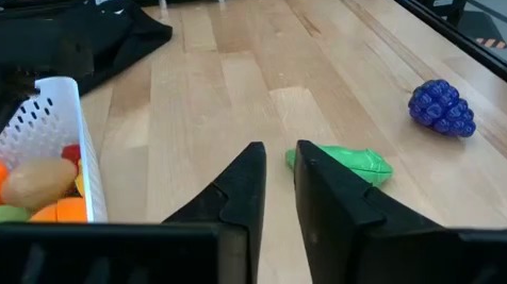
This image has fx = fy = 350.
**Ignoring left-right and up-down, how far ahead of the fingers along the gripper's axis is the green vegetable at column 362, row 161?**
15.8 centimetres

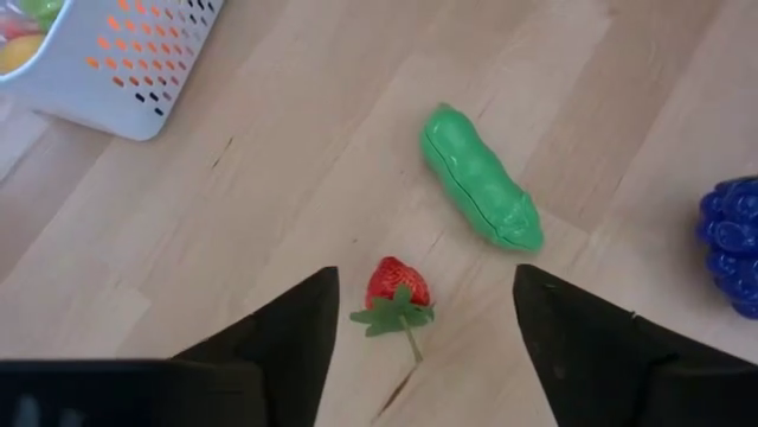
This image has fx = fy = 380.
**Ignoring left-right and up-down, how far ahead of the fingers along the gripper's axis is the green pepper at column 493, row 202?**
7.7 centimetres

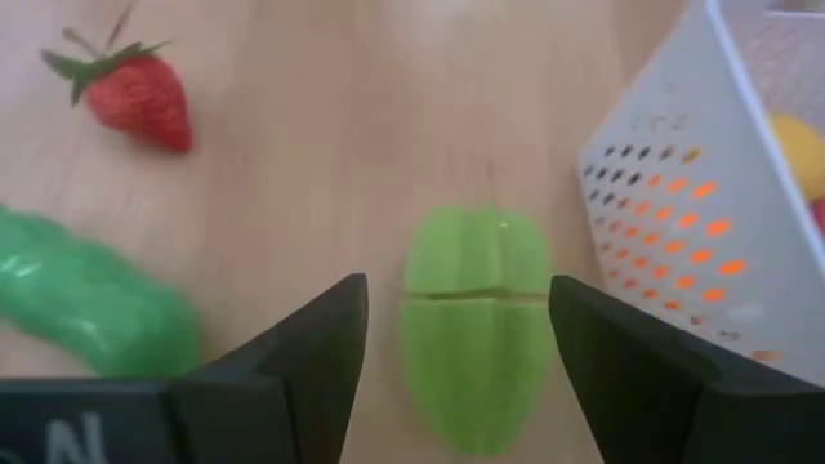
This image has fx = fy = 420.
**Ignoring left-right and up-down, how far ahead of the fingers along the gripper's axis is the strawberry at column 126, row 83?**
5.1 centimetres

